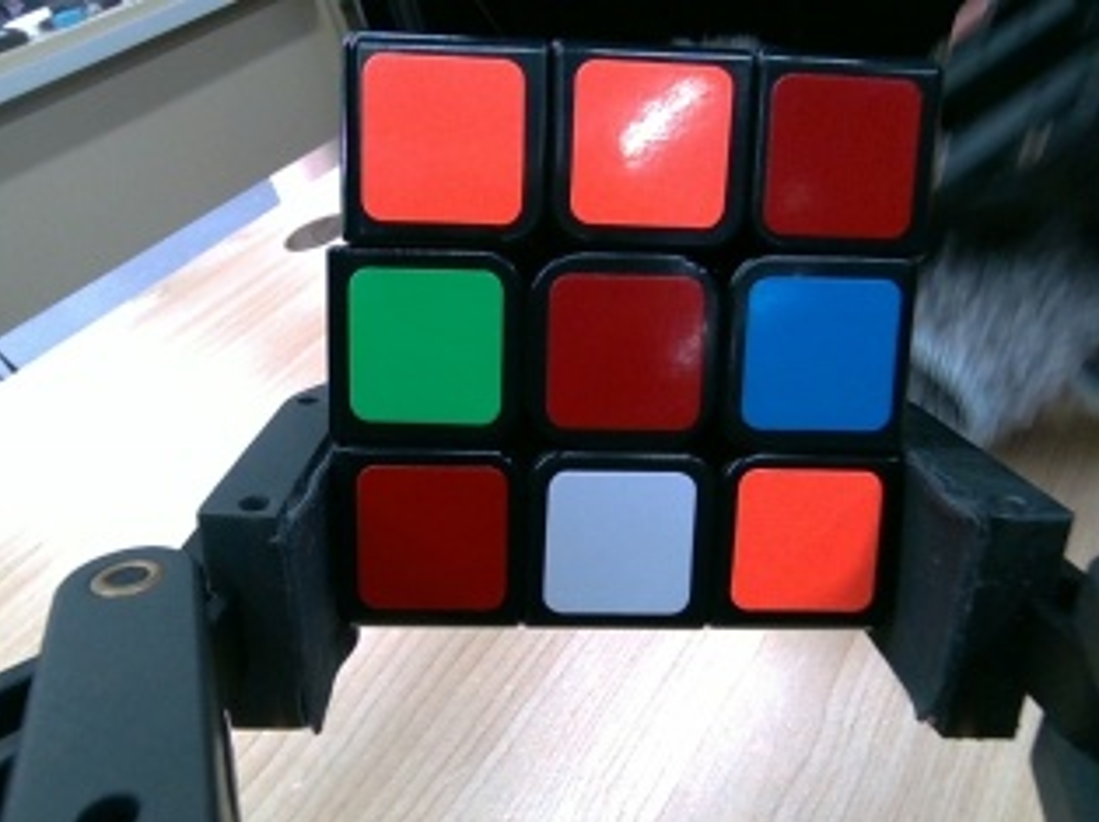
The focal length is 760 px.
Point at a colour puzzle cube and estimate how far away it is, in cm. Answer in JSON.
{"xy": [624, 260], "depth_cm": 7.7}
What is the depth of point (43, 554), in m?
0.310
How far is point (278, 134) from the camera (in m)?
1.736
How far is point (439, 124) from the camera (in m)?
0.074
